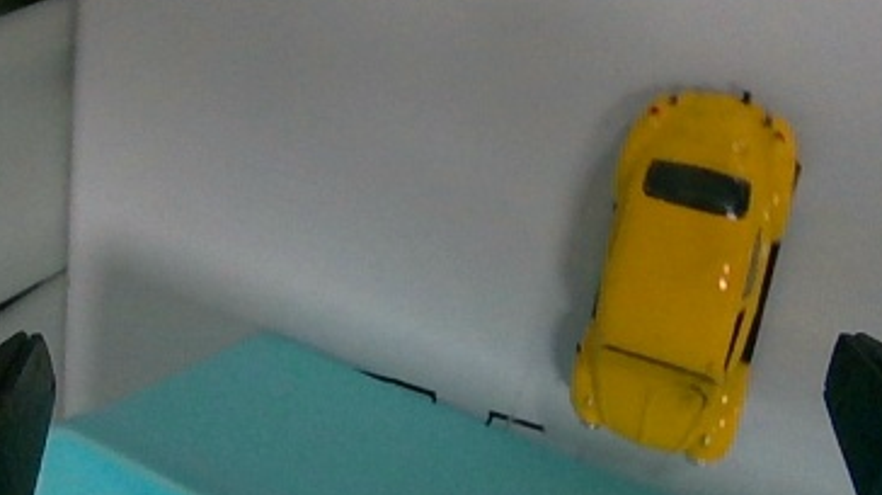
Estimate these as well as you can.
The depth of the toy is 24.1 cm.
From the image, the width of the toy is estimated at 4.2 cm.
The overall length of the toy works out to 10.0 cm.
